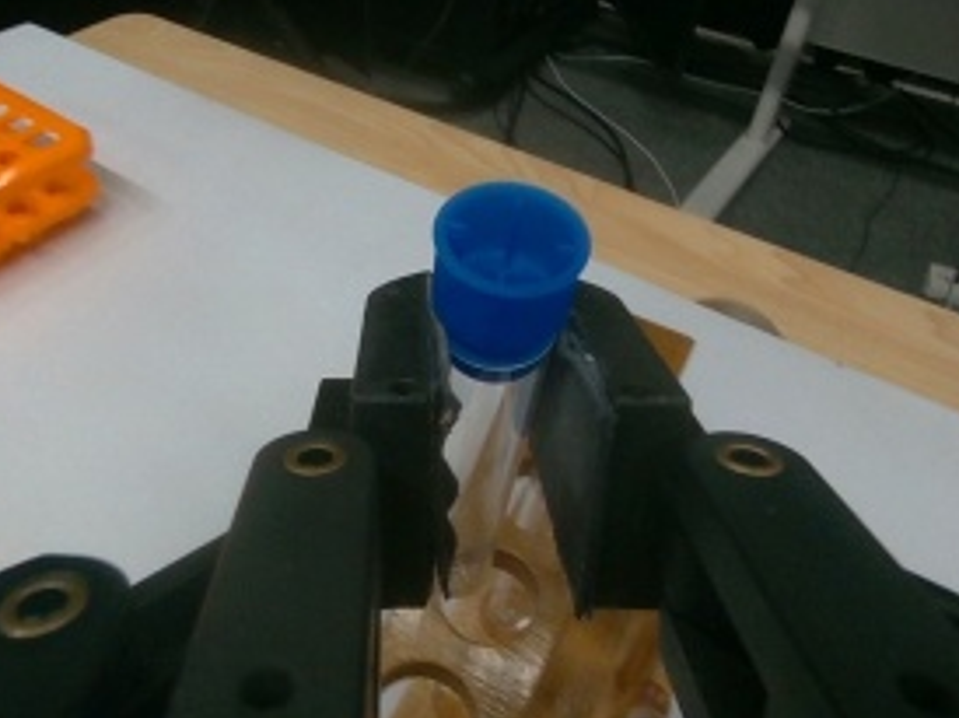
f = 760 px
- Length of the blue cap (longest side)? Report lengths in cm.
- 2 centimetres
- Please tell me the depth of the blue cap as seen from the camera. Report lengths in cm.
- 7 centimetres
